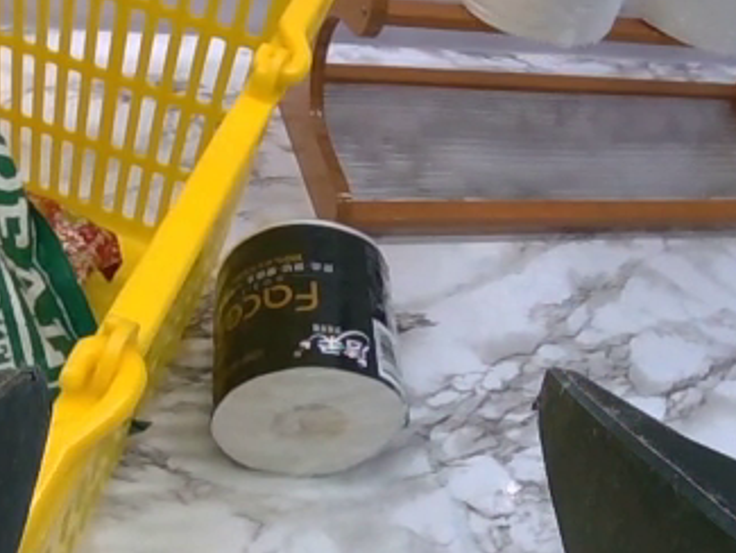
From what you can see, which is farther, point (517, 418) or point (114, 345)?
point (517, 418)

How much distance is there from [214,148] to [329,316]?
0.525 feet

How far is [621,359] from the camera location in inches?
24.40

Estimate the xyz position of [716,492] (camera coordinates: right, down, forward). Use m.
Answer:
(0.036, 0.022, 0.093)

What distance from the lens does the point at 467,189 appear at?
0.704 meters

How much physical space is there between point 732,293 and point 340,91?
35.3 cm

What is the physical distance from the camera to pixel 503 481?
0.524 metres

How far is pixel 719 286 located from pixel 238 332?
0.426 m

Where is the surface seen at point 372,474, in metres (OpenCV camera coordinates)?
(0.002, 0.113, 0.505)

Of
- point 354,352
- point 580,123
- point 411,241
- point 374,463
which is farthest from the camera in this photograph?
point 580,123

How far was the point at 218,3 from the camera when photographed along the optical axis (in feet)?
1.507

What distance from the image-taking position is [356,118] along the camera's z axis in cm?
72.5

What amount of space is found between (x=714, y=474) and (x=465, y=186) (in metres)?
0.615

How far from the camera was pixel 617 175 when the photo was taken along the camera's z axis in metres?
0.772

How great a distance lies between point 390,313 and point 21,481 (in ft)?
1.153

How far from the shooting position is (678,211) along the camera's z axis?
0.724 meters

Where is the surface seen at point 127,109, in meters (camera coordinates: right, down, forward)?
(-0.146, -0.101, 0.531)

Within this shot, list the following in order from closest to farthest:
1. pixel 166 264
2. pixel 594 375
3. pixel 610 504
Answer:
1. pixel 610 504
2. pixel 166 264
3. pixel 594 375

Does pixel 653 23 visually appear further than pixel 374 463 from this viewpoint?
Yes

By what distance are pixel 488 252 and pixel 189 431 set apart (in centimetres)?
27.4

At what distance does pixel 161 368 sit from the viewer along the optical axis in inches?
19.70

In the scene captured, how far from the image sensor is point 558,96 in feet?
2.727

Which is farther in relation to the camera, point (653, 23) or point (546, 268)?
point (546, 268)
